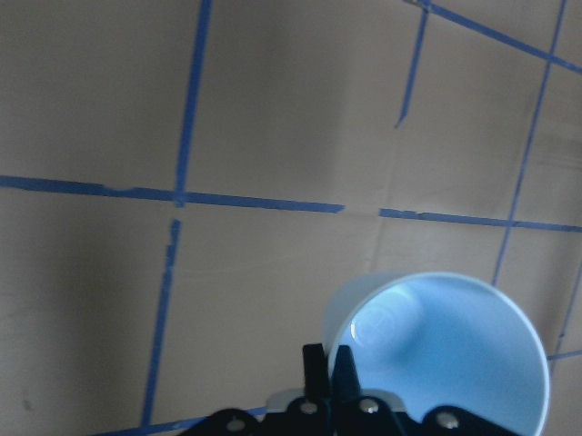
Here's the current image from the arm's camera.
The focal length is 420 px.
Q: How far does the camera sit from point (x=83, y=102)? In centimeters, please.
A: 34.2 centimeters
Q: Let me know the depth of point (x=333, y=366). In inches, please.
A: 5.5 inches
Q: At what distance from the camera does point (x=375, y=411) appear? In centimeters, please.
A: 11.1 centimeters
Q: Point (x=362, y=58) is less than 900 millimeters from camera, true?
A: yes
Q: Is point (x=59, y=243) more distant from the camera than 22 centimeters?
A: yes
